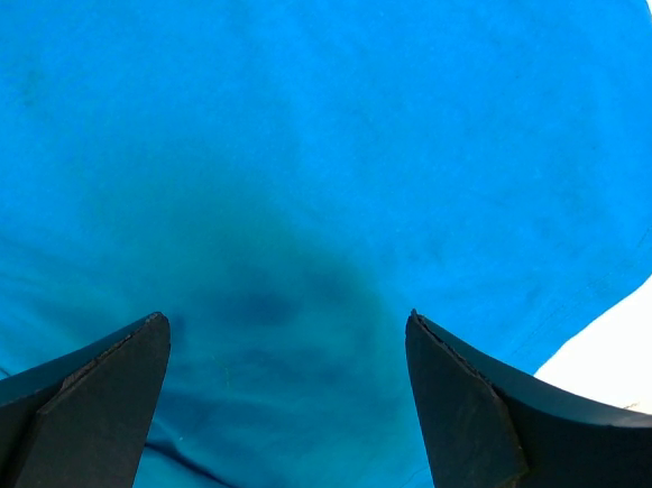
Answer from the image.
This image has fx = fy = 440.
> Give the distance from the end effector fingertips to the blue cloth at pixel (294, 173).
6 cm, roughly.
